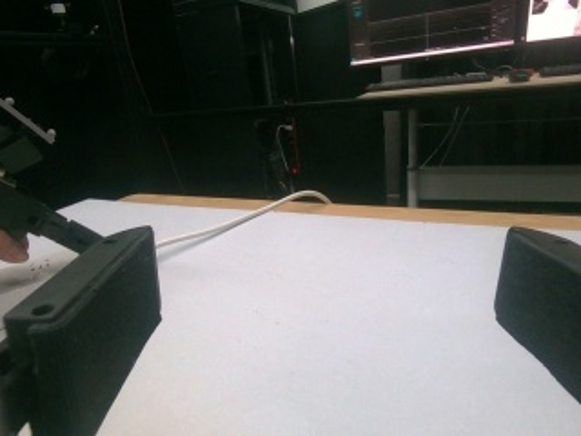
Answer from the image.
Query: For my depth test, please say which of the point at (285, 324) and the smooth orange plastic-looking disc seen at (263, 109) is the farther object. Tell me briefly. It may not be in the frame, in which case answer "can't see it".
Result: can't see it
Query: At which pixel can you see a desk, and how far away, in inches? It may not be in the frame, in which case answer "can't see it".
Result: (516, 86), 42.0 in
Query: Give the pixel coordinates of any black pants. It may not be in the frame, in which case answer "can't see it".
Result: can't see it
